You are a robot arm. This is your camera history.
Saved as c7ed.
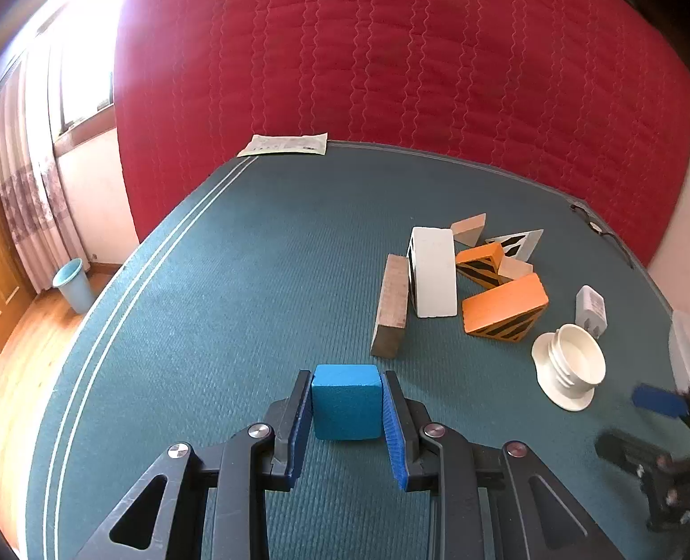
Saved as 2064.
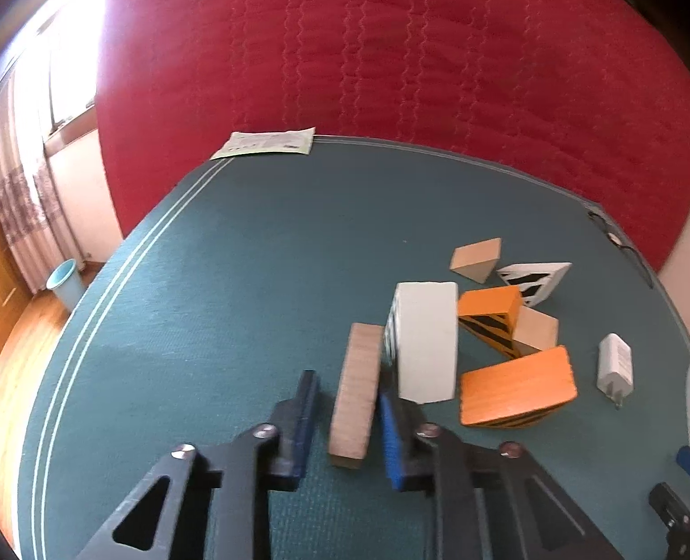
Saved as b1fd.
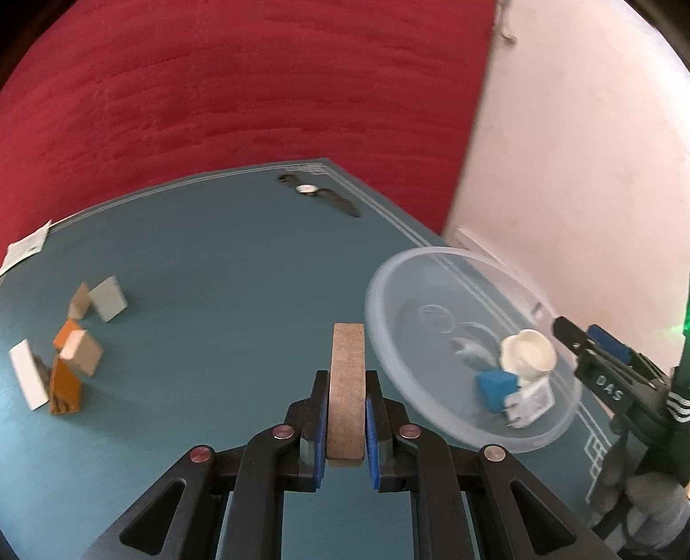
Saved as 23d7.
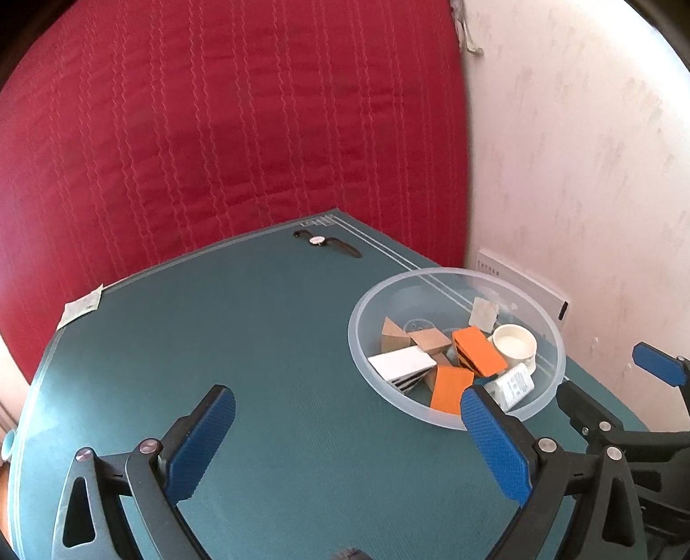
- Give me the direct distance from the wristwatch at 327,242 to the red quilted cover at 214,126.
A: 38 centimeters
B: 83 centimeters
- A
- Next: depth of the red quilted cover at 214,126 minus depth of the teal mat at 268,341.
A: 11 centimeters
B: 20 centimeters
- B
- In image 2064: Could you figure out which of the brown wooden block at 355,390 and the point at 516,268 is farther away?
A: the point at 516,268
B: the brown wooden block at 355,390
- A
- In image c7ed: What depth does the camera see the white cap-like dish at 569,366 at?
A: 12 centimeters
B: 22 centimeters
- A
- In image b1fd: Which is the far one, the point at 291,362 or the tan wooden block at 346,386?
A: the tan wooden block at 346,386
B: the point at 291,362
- B
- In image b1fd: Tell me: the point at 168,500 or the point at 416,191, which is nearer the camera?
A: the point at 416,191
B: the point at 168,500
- B
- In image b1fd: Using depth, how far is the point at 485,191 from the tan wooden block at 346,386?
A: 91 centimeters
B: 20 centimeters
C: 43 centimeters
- A
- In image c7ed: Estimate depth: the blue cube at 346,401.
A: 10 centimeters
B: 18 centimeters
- A
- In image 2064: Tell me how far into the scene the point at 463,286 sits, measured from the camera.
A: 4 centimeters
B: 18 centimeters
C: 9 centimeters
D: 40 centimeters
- B
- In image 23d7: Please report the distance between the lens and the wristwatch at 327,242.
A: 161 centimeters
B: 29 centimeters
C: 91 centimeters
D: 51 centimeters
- D
